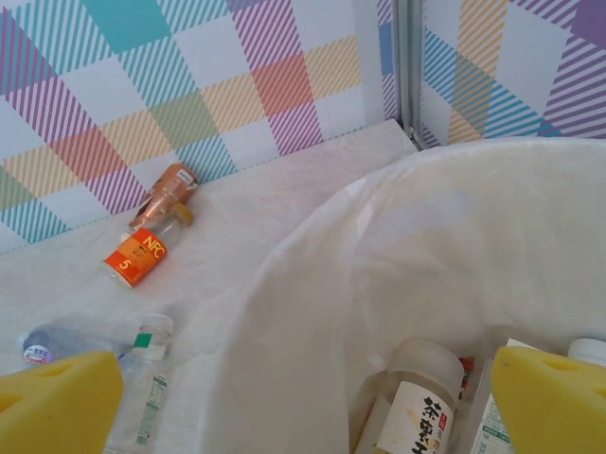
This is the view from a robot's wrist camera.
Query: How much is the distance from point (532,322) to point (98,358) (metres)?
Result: 0.280
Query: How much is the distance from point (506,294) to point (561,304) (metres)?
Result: 0.032
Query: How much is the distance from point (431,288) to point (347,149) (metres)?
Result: 0.449
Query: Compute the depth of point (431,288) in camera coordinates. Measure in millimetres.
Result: 259
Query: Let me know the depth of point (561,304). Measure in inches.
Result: 9.6
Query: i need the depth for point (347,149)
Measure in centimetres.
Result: 66.9
